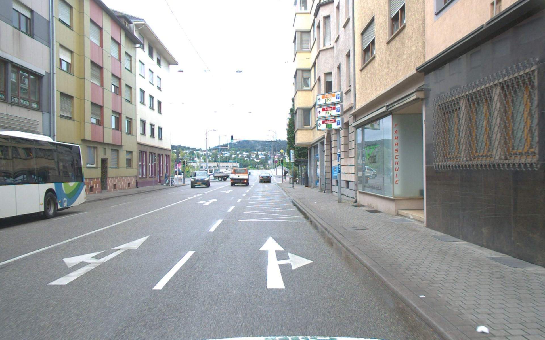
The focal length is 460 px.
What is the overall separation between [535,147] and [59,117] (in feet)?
92.3

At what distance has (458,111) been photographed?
9.53 meters

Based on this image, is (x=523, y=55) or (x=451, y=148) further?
(x=451, y=148)

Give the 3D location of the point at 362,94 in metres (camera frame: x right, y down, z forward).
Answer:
(3.60, -2.92, 19.37)

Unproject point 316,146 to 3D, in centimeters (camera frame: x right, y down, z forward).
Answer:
(330, -170, 3866)

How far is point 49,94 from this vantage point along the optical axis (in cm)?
2737

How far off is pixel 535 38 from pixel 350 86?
1587cm

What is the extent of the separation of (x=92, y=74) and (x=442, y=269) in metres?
32.6

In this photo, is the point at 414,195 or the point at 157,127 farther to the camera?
the point at 157,127

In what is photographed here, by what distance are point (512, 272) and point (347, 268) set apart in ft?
8.29

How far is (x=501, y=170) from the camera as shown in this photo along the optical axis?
26.0ft

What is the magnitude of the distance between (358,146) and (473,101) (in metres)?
11.0

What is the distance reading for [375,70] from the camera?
665 inches

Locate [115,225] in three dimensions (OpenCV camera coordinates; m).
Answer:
(-4.90, 1.68, 13.86)

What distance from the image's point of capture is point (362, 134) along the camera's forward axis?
18.8 metres

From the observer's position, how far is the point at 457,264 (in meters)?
7.47

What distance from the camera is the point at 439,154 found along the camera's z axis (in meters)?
10.6

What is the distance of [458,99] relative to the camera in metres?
9.54

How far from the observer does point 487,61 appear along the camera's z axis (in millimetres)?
8379

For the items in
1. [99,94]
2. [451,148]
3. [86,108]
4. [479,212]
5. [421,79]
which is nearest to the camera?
[479,212]

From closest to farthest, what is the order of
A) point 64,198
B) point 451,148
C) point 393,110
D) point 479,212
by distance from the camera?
point 479,212
point 451,148
point 393,110
point 64,198

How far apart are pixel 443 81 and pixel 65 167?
581 inches

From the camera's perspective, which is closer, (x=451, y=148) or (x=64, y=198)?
(x=451, y=148)
